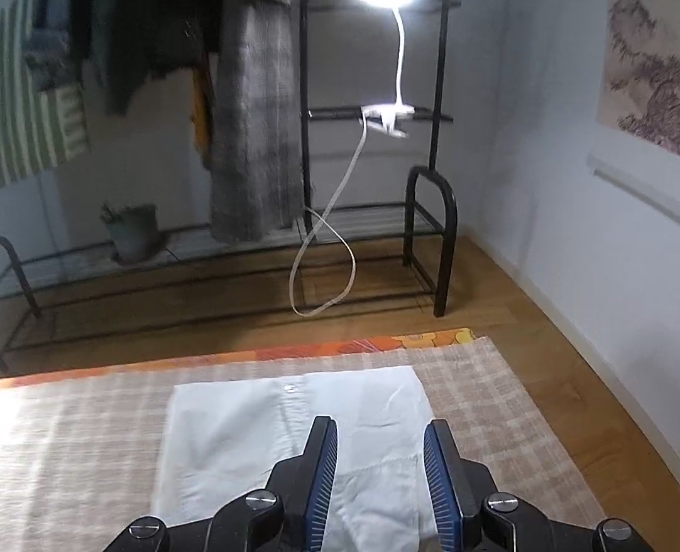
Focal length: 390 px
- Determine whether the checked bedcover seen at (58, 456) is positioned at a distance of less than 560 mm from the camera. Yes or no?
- Yes.
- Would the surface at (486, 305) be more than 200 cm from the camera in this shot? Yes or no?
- No.
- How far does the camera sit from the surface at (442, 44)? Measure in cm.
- Around 82.6 cm.
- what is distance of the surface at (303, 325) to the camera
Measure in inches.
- Around 42.7 in.
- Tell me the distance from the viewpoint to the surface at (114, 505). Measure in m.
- Around 0.288 m.
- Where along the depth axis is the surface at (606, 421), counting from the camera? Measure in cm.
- Around 73.8 cm.
